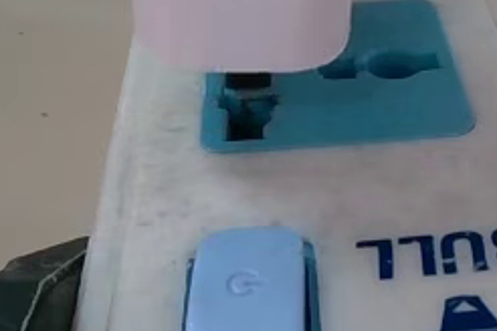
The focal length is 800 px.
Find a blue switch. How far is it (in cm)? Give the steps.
Pixel: (243, 323)
Opposite edges: (186, 315), (306, 309)
Span in the image = sqrt((306 - 186)^2 + (315 - 309)^2) = 120 px
Physical span: about 1.0 cm
Depth = focal length * physical span / span in the image = 800 * 1.0 / 120 = 6.7 cm
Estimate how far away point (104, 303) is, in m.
0.07
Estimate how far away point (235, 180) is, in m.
0.09
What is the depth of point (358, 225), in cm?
7.9
